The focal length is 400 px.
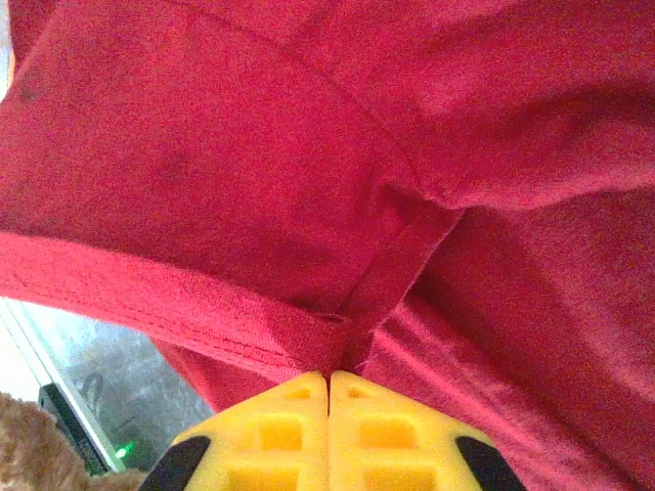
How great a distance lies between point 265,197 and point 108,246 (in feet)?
0.212

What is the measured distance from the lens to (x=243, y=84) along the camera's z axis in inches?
5.73

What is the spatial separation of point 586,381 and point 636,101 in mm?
70

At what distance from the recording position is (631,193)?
0.311 ft

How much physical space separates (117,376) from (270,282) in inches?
8.72

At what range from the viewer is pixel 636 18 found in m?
0.087

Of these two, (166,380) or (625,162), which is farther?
(166,380)

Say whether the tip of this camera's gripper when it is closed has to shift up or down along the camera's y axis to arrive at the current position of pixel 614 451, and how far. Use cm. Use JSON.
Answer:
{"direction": "down", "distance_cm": 2.0}

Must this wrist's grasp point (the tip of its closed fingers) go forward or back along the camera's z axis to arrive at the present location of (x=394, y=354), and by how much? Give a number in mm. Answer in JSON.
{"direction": "forward", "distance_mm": 40}

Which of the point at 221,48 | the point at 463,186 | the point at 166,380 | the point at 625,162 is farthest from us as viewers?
the point at 166,380

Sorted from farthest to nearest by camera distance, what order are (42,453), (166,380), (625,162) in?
(166,380) > (42,453) > (625,162)

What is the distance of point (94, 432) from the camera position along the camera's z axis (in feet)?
1.078

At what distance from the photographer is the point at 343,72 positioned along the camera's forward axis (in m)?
0.128

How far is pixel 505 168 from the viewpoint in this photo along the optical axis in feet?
0.351

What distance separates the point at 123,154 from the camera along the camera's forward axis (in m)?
0.161

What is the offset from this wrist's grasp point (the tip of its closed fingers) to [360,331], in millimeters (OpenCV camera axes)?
(8, -10, 20)

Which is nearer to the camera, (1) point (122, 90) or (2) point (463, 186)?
(2) point (463, 186)

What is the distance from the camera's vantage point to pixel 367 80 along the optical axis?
4.90 inches

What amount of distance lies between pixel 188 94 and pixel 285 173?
0.053 meters

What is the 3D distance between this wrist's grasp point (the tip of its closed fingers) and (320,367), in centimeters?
1.2

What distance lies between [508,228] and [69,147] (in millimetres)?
171

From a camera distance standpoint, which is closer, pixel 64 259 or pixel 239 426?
pixel 239 426

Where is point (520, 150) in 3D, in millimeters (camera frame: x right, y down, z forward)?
(50, -24, 105)

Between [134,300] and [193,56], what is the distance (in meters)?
0.094

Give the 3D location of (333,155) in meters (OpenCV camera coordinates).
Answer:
(0.000, -0.029, 0.134)

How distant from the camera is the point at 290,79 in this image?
0.452ft

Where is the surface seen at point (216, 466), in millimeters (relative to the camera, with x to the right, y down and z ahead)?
(-16, 32, 56)
